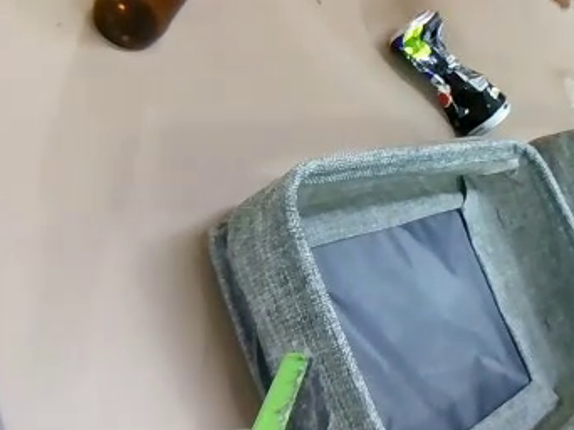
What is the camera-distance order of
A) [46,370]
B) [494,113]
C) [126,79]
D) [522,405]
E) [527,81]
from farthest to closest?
[527,81], [494,113], [522,405], [126,79], [46,370]

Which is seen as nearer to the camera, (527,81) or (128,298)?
(128,298)

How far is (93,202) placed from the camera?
0.34m

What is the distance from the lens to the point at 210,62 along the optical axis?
17.02 inches

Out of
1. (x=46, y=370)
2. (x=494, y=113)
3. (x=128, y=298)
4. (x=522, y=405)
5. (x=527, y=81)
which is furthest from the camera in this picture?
(x=527, y=81)

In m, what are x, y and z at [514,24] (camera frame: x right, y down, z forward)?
(0.312, -0.268, 0.778)

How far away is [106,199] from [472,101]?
35.4 centimetres

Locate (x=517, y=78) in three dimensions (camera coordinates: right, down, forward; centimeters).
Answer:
(28.6, -17.2, 70.9)

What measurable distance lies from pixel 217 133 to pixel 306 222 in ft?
0.28

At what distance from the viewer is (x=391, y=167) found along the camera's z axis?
1.228ft

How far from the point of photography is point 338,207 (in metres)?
0.42

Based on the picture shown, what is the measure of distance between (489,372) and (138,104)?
1.086ft

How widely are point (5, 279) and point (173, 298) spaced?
0.10 meters

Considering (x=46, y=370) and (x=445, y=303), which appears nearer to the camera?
(x=46, y=370)

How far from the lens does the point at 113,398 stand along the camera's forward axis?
30.3cm

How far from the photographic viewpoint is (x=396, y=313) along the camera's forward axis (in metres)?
0.43

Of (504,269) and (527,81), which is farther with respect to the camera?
(527,81)

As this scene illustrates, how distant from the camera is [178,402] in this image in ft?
1.05

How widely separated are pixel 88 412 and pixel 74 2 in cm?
26.3

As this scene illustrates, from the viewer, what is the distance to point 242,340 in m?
0.35

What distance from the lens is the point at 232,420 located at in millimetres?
334

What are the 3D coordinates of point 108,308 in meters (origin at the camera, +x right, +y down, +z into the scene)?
(-0.099, 0.051, 0.322)

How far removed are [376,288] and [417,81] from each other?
0.24 metres
